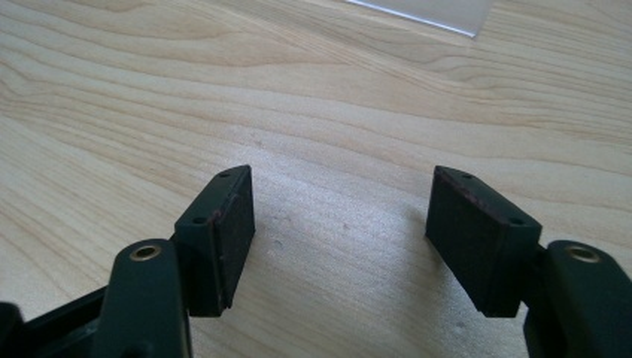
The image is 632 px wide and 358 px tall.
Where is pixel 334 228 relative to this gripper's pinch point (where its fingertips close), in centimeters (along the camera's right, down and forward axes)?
(-0.2, 1.1, 0.1)

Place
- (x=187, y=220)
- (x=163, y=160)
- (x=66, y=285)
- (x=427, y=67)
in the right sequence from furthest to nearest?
1. (x=427, y=67)
2. (x=163, y=160)
3. (x=66, y=285)
4. (x=187, y=220)

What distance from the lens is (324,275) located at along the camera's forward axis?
0.347 ft

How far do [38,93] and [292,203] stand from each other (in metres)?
0.13

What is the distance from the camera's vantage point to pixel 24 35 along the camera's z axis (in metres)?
0.16

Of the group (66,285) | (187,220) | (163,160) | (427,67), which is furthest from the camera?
(427,67)

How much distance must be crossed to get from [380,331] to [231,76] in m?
0.12

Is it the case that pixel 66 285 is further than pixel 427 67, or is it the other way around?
pixel 427 67

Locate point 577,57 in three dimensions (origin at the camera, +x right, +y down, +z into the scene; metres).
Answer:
(0.125, -0.058, 0.153)

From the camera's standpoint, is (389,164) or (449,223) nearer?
(449,223)

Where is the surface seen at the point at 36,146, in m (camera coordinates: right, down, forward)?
(-0.112, -0.013, 0.129)

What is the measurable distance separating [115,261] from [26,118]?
0.12 meters

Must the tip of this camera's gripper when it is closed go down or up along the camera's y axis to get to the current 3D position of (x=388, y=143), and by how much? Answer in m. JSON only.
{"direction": "up", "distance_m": 0.020}

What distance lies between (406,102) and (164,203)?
105 millimetres

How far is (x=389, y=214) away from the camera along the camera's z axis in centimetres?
11.6

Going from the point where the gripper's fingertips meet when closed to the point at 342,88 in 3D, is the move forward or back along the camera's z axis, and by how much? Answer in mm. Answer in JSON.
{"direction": "forward", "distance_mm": 30}

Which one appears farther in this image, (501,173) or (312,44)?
(312,44)

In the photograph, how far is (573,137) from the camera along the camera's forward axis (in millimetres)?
132

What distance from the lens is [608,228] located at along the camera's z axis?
114 millimetres

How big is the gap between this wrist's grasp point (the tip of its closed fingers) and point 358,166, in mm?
18

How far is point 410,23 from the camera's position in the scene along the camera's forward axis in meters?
0.16

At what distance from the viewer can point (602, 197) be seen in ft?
0.39

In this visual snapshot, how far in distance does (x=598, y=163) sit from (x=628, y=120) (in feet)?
0.10

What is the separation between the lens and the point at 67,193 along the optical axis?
12.0 centimetres

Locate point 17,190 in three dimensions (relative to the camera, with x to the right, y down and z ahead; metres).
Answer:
(-0.111, 0.004, 0.120)

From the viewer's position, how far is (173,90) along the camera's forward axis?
5.61 inches

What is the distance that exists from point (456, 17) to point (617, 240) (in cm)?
11.7
